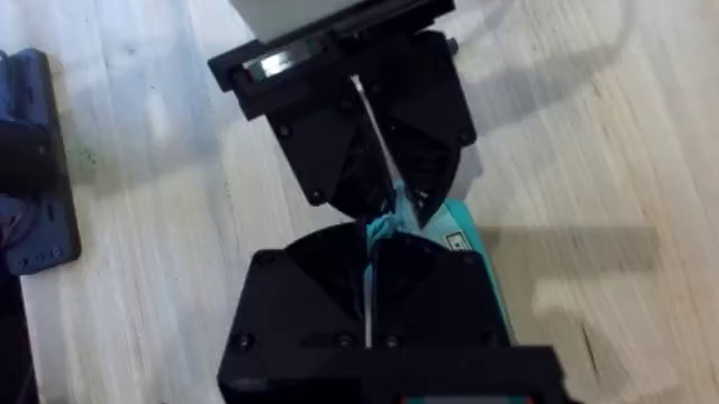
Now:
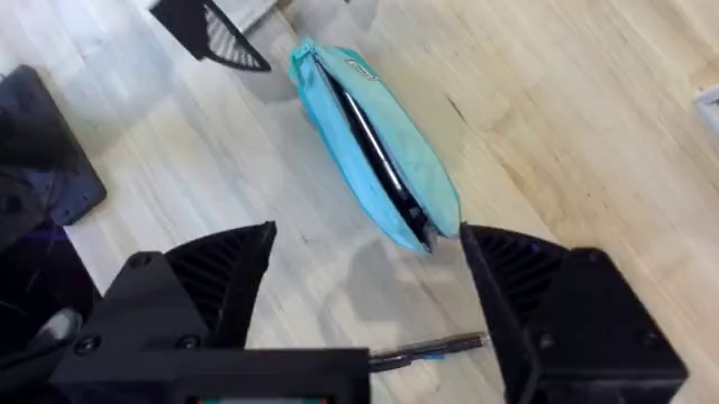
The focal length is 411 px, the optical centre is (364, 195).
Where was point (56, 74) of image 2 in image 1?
[70, 76]
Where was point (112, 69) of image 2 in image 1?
[137, 94]
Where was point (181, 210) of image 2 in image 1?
[161, 318]
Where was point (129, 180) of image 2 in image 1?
[112, 249]
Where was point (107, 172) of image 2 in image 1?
[89, 226]
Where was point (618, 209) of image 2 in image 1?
out of view
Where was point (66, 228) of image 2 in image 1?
[23, 277]
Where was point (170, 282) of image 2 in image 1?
on the gripper
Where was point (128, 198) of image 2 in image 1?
[104, 272]
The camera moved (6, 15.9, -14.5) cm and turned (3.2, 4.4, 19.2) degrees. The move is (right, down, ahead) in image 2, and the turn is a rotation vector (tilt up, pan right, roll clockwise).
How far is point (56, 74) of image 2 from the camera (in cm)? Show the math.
Match in image 1: (70, 76)
Lens distortion: small
With the camera's turn undone = (70, 76) rotated by (-3.2, -4.4, -19.2) degrees = (2, 207)
Shift in y = 207 − 74 = 133 px
Pixels from centre = 207 − 195 = 12 px
Depth = (focal length × move down − pixels from centre × move ahead) / shift = (411 × 15.9 − 12 × (-14.5)) / 133 = (6534.9 − (-174)) / 133 = 6708.9 / 133 = 50.4 cm
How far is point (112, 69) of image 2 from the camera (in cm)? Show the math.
Match in image 1: (137, 94)
Lens distortion: small
With the camera's turn undone = (137, 94) rotated by (-3.2, -4.4, -19.2) degrees = (78, 202)
Shift in y = 202 − 69 = 133 px
Pixels from centre = 202 − 195 = 7 px
Depth = (focal length × move down − pixels from centre × move ahead) / shift = (411 × 15.9 − 7 × (-14.5)) / 133 = (6534.9 − (-101.5)) / 133 = 6636.4 / 133 = 49.9 cm
